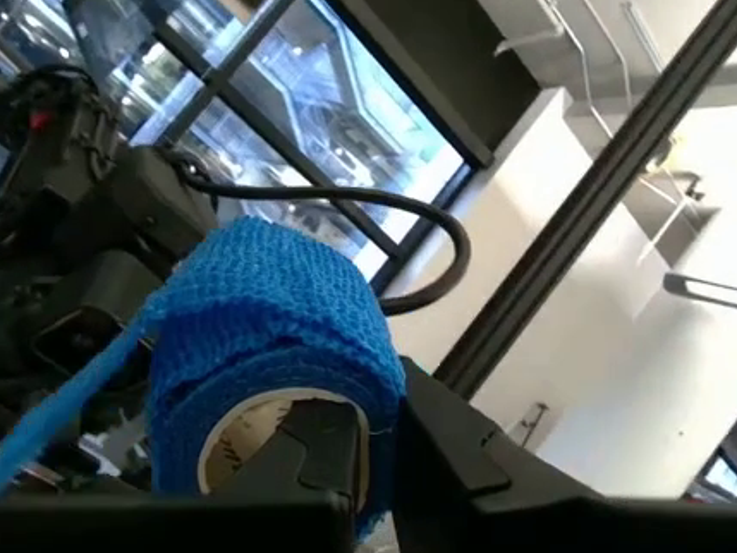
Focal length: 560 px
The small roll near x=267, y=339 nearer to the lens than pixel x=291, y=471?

No.

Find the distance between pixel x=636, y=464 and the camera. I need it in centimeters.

244.6

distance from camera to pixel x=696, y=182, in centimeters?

260.5

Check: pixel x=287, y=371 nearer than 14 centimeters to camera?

Yes.

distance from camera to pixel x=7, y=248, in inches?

10.9

